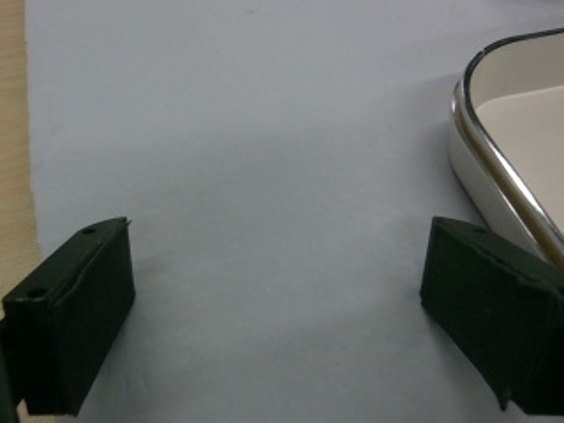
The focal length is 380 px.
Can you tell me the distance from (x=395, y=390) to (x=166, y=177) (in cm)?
8.8

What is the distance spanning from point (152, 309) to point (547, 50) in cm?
14.2

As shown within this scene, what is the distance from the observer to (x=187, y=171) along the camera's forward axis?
121mm

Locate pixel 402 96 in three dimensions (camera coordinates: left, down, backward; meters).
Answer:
(-0.044, -0.042, -0.144)

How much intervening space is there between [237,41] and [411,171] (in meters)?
0.087

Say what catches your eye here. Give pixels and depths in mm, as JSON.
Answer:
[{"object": "white metal-rimmed tray", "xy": [534, 141], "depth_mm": 132}]

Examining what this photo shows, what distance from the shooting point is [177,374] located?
0.302 ft

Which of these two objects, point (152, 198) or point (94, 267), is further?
point (152, 198)

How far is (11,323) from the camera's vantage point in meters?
0.056

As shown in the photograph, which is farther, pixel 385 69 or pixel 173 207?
pixel 385 69

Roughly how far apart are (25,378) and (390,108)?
0.132 m

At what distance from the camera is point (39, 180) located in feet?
0.380

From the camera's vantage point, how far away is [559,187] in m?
0.124

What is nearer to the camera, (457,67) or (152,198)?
(152,198)

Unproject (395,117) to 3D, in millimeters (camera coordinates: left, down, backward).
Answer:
(-40, -33, -139)

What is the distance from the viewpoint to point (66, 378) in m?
0.060

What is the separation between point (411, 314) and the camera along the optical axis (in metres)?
0.104

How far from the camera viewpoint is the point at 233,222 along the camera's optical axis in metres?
0.114
